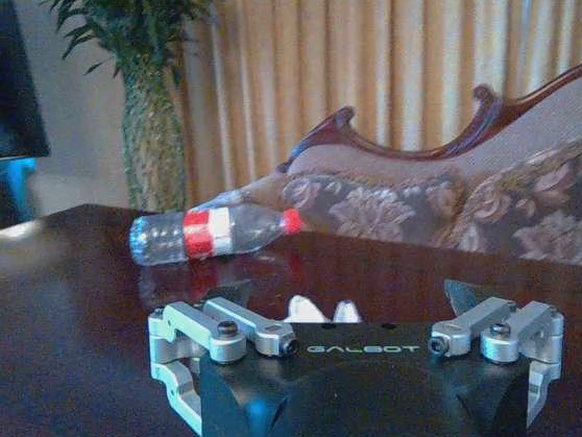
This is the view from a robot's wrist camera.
The estimated width of the bottle at pixel (163, 238) is 5.7 cm.
The longest side of the bottle at pixel (163, 238) is approximately 21.0 cm.
